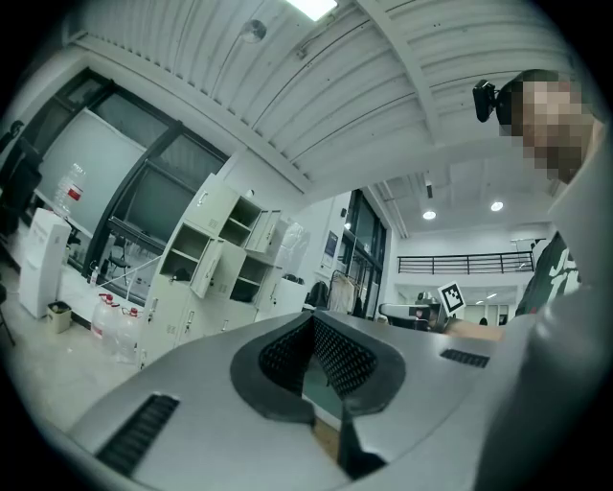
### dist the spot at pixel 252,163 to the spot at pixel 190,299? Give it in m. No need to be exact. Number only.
1.8

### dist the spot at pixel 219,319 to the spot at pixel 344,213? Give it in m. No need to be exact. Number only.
2.9

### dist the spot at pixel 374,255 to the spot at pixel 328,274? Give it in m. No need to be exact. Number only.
3.1

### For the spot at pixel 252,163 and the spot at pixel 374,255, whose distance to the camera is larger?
spot at pixel 374,255

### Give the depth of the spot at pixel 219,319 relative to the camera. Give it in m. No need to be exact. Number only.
1.0

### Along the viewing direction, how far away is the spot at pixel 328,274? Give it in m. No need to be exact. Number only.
2.7

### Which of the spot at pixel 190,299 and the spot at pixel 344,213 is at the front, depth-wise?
spot at pixel 190,299

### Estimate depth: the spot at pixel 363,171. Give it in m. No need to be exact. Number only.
1.7

